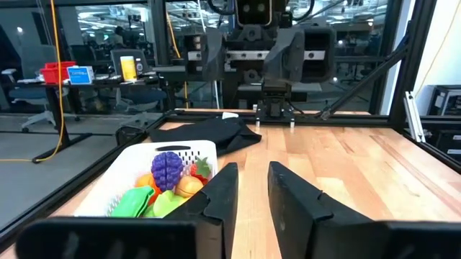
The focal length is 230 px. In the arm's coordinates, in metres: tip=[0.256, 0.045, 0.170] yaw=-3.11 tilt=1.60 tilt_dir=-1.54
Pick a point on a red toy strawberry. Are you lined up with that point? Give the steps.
Red toy strawberry: at (200, 170)
Where the gripper would land if it went straight down: below the image
Gap right in the image ≈ -0.065 m
Gap up in the image ≈ 0.253 m
Image right, in the arm's axes = (cos(yaw), sin(yaw)) = (cos(-3.11), sin(-3.11)) = (-1.000, -0.032)
Image up, in the arm's axes = (-sin(yaw), cos(yaw)) = (0.032, -1.000)
Move = gap right * image right + gap up * image up = -0.065 * (-1.000, -0.032) + 0.253 * (0.032, -1.000) = (0.073, -0.251) m
Goal = tip + move = (0.256, 0.045) + (0.073, -0.251) = (0.329, -0.206) m
Distance to move = sqrt(0.073^2 + (-0.251)^2) = 0.261 m
Lined up (within 0.02 m)? 0.261 >= 0.02, so no
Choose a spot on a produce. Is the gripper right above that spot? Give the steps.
Produce: at (167, 167)
Where the gripper would land if it went straight down: below the image
Gap right in the image ≈ -0.115 m
Gap up in the image ≈ 0.233 m
Image right, in the arm's axes = (cos(yaw), sin(yaw)) = (cos(-3.11), sin(-3.11)) = (-1.000, -0.032)
Image up, in the arm's axes = (-sin(yaw), cos(yaw)) = (0.032, -1.000)
Move = gap right * image right + gap up * image up = -0.115 * (-1.000, -0.032) + 0.233 * (0.032, -1.000) = (0.122, -0.229) m
Goal = tip + move = (0.256, 0.045) + (0.122, -0.229) = (0.378, -0.184) m
Distance to move = sqrt(0.122^2 + (-0.229)^2) = 0.259 m
Lined up (within 0.02 m)? 0.259 >= 0.02, so no
